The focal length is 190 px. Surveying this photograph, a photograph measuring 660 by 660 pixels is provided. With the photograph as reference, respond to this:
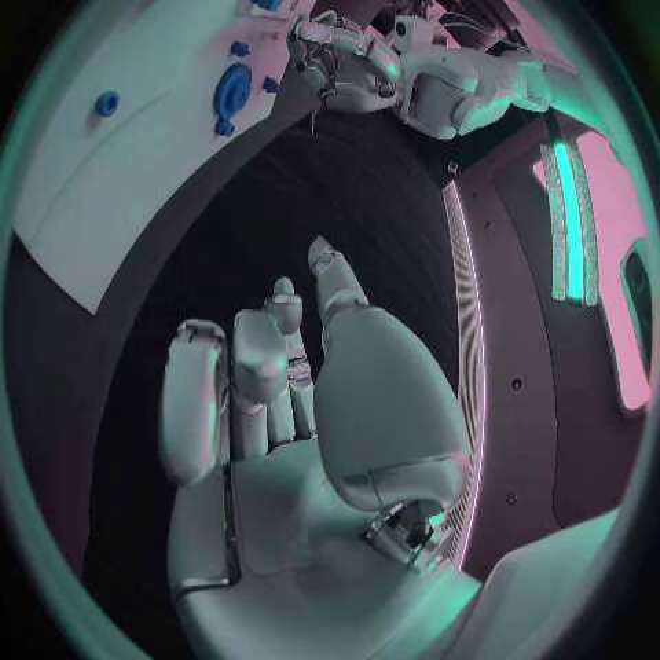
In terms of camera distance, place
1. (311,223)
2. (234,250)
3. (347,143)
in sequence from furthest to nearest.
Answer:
(347,143), (311,223), (234,250)

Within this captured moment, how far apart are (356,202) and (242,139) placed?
0.917m

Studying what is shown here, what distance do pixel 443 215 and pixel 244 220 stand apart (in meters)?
2.380

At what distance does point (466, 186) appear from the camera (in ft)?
6.027

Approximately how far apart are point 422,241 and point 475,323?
0.776 m

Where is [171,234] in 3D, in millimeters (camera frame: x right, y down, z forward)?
(-236, -118, 213)

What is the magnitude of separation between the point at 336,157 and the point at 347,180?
16.9cm

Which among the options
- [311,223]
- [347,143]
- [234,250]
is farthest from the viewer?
[347,143]

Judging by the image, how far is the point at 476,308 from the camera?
138.2 centimetres

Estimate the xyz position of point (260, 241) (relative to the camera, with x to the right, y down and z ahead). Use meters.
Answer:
(-0.261, -0.289, 0.696)

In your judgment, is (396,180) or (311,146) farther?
(396,180)

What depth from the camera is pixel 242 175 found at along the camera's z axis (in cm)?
68.8

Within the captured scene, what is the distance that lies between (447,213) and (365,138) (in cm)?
150.6

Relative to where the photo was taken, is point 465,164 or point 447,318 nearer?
point 447,318

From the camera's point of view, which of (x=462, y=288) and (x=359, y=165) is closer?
(x=359, y=165)

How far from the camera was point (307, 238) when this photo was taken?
0.813 metres

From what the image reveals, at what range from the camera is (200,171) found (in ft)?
0.661

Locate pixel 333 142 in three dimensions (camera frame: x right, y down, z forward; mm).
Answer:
(64, -1059, 1049)

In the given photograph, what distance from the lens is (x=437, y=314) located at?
1.308 metres

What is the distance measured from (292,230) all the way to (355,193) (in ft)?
1.801

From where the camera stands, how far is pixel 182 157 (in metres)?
0.141

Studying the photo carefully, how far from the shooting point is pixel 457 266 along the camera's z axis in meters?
1.662

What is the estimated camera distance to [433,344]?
1.210m
